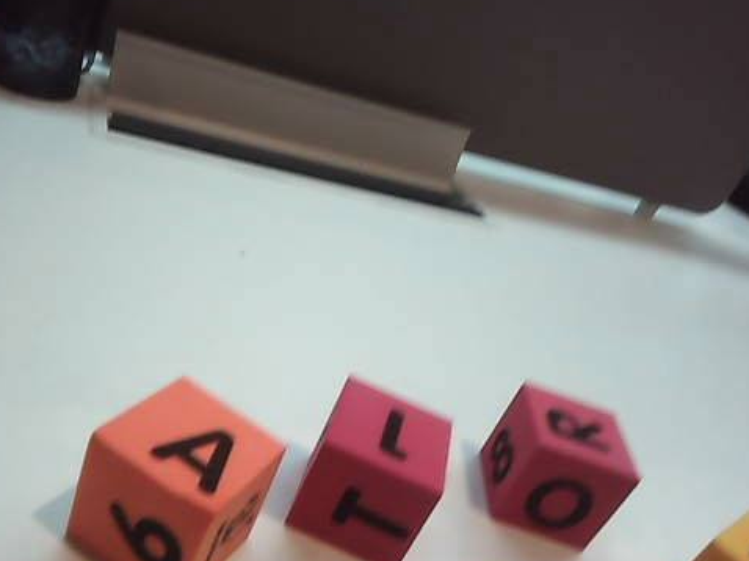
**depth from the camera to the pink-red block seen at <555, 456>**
About 32.2 centimeters

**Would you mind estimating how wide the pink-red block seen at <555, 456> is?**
About 7.1 centimeters

